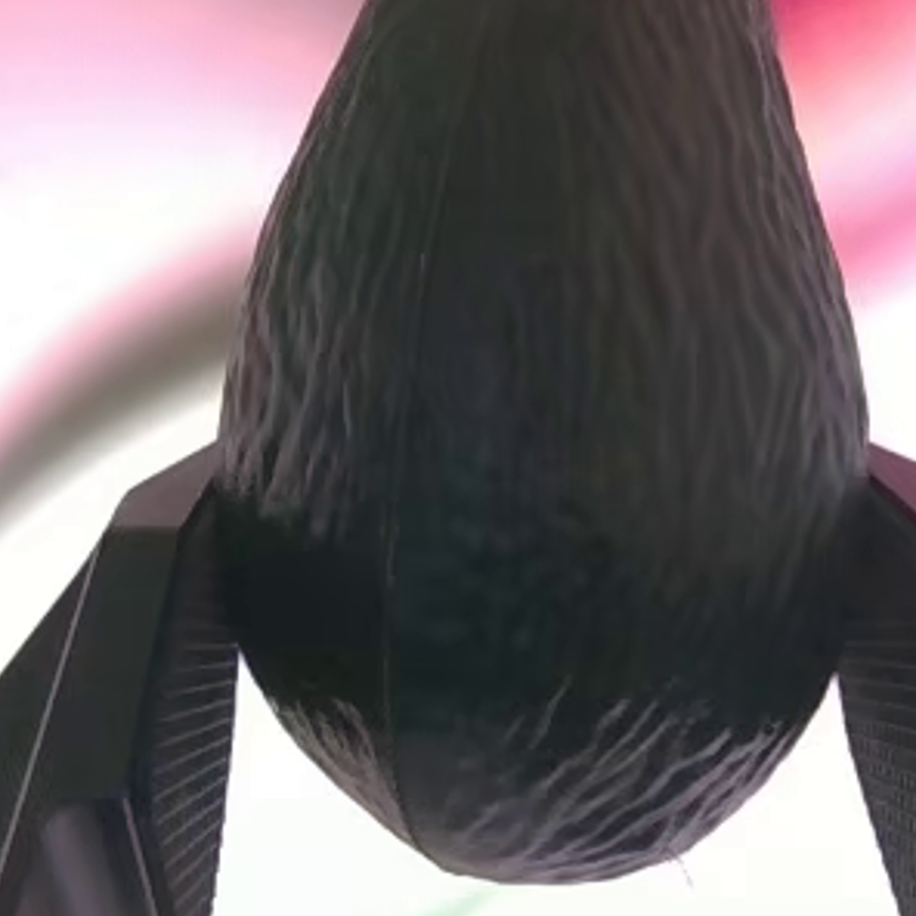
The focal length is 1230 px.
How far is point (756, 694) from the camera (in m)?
0.11
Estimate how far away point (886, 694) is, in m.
0.11
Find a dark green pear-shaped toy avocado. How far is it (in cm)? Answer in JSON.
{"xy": [549, 410], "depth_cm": 10.1}
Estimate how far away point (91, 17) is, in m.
0.18
